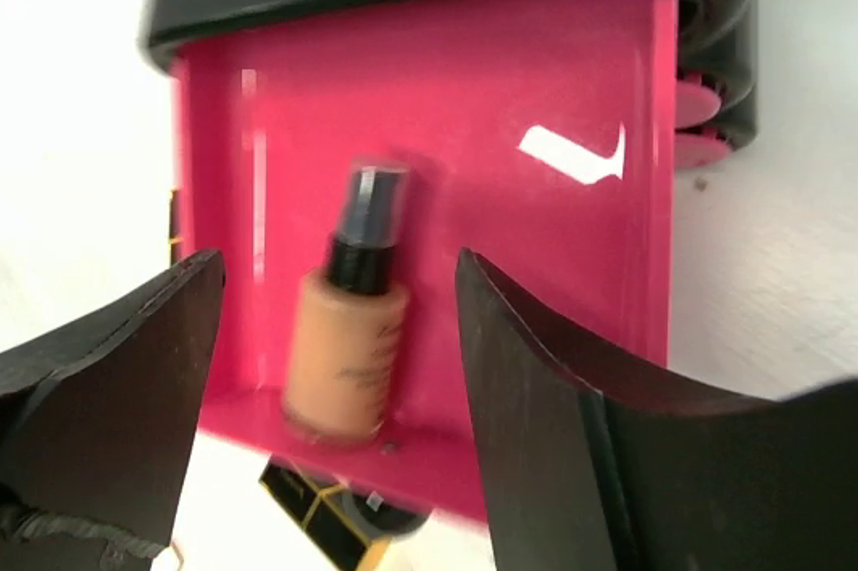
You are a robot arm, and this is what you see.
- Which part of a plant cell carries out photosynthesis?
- The chloroplast
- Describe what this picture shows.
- Between two dark gripper fingers, a small bottle of tan liquid with a black top lies in a bright pink tray on a white surface.
- Are the gripper fingertips closer than 38 millimetres to the tan bottle @ (345, 355)?
- Nope
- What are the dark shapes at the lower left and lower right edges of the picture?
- They are the fingers of the gripper.
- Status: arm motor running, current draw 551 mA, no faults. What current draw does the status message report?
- 551 mA
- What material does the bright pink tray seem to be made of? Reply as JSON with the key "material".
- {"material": "plastic"}
